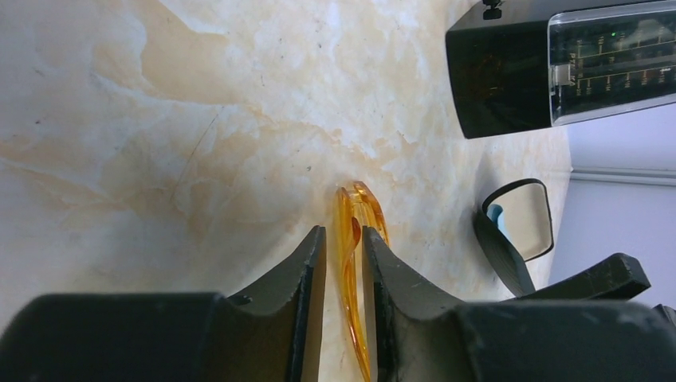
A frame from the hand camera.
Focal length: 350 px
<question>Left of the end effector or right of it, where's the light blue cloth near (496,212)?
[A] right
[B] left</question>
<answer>A</answer>
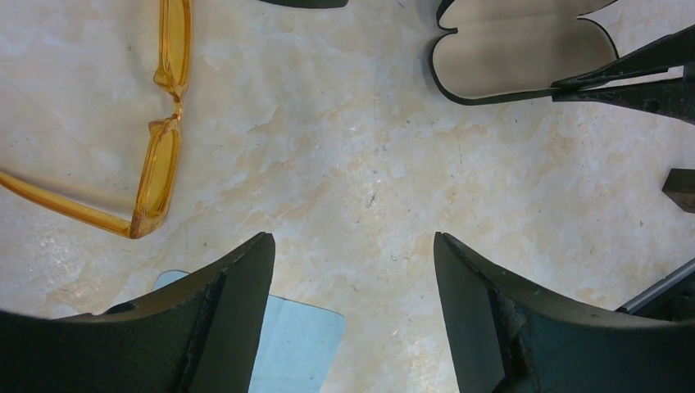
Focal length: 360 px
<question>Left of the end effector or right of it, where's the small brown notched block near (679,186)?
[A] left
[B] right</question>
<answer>B</answer>
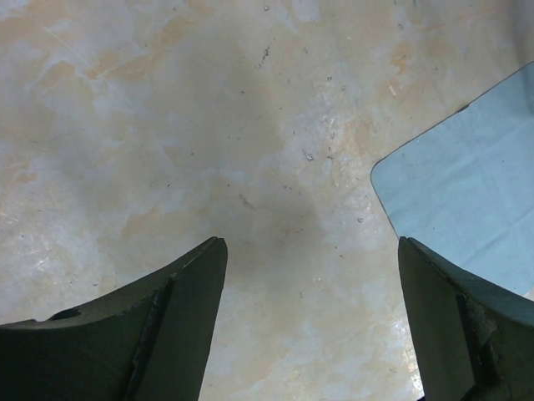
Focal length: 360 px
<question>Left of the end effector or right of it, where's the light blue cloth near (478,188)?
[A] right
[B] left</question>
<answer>A</answer>
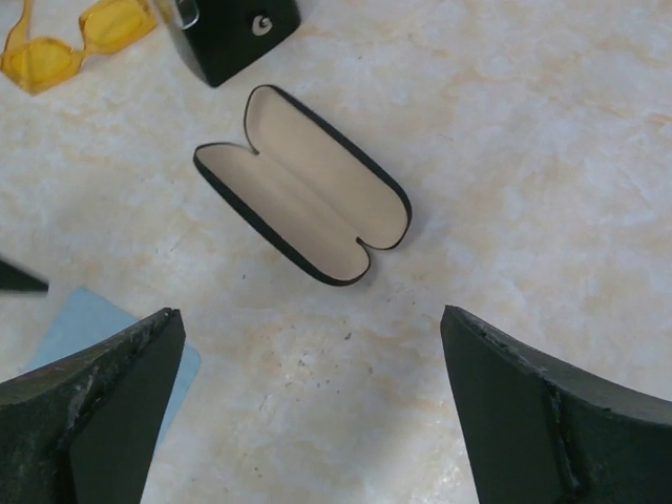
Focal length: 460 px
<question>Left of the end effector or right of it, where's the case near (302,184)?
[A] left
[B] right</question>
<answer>A</answer>
